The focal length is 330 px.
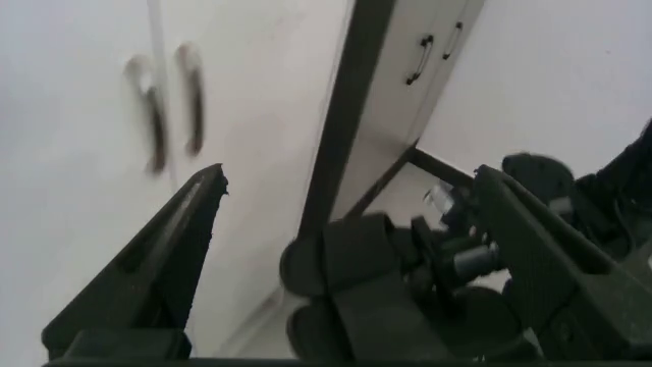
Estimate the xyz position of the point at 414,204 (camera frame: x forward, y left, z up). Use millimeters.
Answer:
(1312, -364, -63)

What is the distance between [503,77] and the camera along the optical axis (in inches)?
45.12

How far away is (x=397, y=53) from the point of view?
2.212 ft

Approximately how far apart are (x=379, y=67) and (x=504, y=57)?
0.74 m

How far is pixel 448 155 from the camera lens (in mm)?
1392

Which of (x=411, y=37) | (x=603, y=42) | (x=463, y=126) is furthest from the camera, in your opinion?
(x=463, y=126)

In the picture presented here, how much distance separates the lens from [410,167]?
1.47 m

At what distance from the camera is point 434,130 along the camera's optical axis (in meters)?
1.37

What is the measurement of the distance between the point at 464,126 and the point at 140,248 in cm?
138.5

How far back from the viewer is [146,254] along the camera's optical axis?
82mm

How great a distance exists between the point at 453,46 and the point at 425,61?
273 mm

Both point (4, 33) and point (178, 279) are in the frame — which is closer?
point (178, 279)

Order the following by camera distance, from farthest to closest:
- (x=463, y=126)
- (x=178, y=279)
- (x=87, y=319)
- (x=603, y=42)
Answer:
(x=463, y=126)
(x=603, y=42)
(x=178, y=279)
(x=87, y=319)

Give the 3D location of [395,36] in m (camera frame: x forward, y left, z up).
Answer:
(0.625, -0.140, 0.292)

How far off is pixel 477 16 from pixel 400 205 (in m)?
0.71

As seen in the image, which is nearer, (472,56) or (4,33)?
(4,33)

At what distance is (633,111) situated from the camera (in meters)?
1.00

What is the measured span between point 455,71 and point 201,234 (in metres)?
1.32

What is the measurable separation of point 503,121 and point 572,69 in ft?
0.84

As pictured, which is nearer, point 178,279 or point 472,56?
point 178,279

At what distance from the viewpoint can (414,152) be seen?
1463mm

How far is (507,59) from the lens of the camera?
1.11m

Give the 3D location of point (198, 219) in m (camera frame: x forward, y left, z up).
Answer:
(0.100, 0.038, -0.009)
